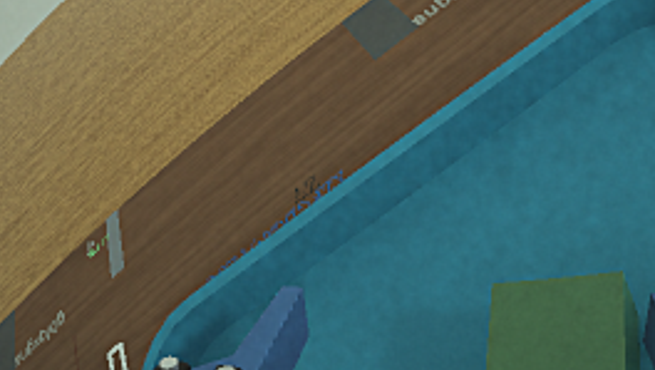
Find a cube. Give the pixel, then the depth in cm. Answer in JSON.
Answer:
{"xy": [564, 353], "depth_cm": 13.5}

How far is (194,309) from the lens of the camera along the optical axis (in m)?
0.24

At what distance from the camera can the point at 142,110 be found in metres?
2.17

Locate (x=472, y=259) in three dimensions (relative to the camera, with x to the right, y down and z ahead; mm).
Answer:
(53, 28, 208)

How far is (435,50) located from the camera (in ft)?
0.94

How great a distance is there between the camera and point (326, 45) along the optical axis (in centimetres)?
34.1

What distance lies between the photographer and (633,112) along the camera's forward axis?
198 mm

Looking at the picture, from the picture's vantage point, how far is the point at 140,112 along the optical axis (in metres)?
2.17

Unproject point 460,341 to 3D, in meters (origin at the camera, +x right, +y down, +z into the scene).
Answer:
(0.044, 0.055, 0.194)

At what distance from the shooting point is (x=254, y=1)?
2.16 meters

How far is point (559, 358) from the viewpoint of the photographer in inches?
5.33
